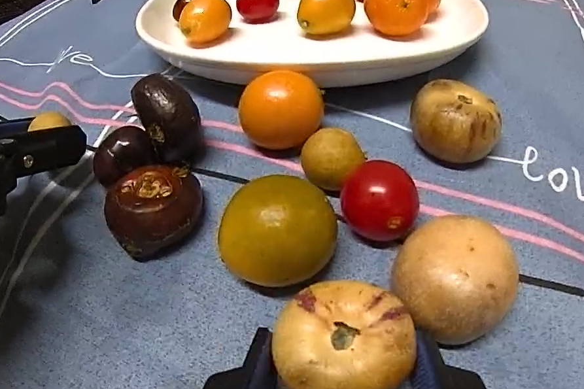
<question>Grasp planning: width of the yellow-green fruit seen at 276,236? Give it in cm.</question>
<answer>Roughly 4.0 cm</answer>
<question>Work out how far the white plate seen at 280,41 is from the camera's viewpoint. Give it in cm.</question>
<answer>Roughly 25.2 cm</answer>
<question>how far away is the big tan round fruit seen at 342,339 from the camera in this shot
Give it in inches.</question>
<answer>Roughly 4.1 in</answer>
